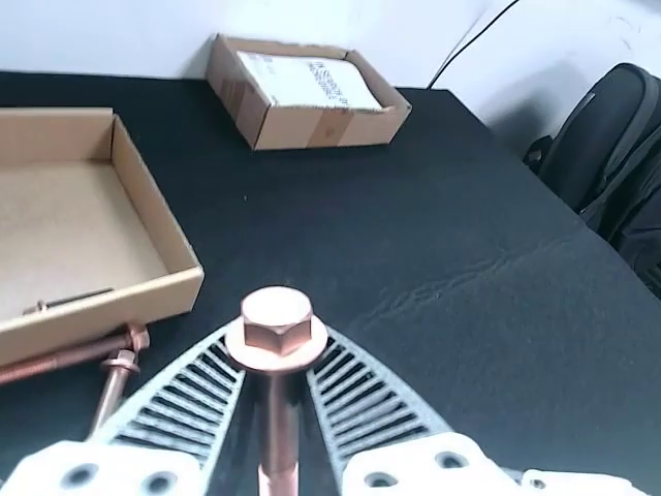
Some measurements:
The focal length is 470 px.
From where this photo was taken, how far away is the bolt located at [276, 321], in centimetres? Around 10.6 cm
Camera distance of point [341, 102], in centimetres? Around 49.6 cm
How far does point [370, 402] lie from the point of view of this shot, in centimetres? Around 9.3 cm
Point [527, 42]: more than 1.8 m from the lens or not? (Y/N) N
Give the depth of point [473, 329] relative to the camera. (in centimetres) Around 39.5 cm
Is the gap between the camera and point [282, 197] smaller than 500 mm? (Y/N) Y
